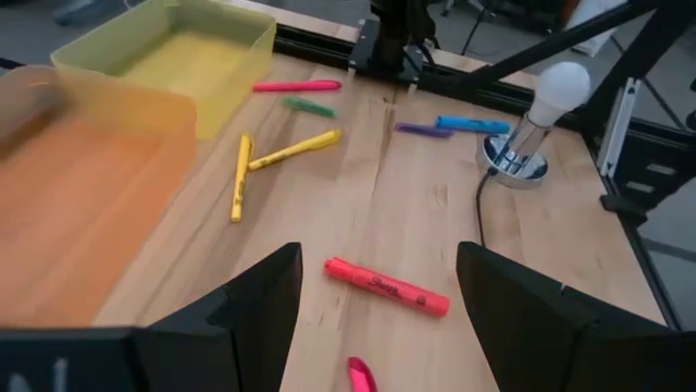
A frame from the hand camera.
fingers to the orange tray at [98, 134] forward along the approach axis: 31 centimetres
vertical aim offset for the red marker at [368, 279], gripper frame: 13 centimetres down
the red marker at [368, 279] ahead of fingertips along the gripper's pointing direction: 19 centimetres
